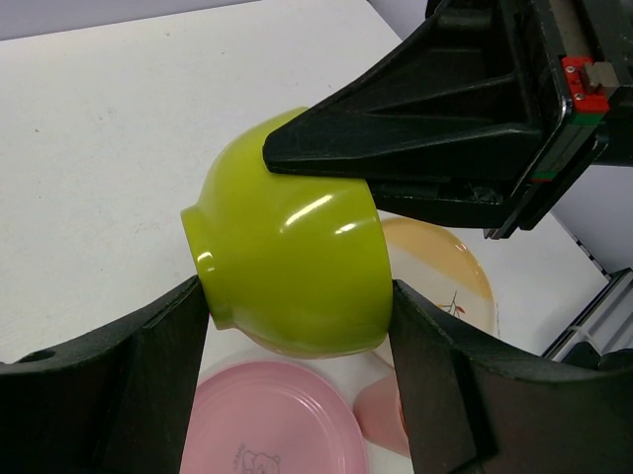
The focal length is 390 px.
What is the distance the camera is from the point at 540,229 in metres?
0.61

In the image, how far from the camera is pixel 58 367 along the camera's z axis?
65 millimetres

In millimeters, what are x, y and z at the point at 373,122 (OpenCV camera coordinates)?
(19, -38, 124)

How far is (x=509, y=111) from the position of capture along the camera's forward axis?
0.11 metres

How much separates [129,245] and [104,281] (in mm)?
46

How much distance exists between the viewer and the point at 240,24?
0.61 m

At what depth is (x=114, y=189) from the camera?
0.44 metres

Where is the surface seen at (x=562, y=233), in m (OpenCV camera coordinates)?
(0.398, -0.010, 0.617)

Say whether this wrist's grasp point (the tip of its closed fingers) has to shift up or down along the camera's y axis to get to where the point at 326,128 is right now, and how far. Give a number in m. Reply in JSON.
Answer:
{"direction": "up", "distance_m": 0.054}

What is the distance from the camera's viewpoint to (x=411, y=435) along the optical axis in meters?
0.12

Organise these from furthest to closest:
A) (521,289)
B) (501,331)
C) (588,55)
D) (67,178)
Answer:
(521,289) → (501,331) → (67,178) → (588,55)

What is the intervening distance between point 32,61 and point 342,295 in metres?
0.56

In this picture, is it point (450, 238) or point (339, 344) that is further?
point (450, 238)

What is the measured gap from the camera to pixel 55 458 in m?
0.07

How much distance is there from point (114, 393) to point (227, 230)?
0.209ft

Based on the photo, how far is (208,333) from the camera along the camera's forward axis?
401 millimetres

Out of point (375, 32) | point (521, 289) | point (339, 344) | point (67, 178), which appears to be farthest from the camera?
point (375, 32)

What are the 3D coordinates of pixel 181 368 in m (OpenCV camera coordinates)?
(-0.040, 0.039, 0.115)

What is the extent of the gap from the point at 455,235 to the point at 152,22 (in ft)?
1.77

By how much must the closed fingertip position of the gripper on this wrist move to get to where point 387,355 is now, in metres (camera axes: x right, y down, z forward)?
(0.087, 0.114, 0.288)

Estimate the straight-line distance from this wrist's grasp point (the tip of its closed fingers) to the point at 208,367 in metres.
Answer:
0.28

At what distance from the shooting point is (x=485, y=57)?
132mm

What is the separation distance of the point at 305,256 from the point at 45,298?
0.36 metres

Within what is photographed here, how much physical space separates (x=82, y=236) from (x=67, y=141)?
0.13 m

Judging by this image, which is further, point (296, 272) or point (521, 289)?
point (521, 289)

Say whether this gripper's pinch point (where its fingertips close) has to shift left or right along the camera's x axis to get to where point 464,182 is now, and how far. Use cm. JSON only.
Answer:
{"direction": "right", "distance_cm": 5.5}
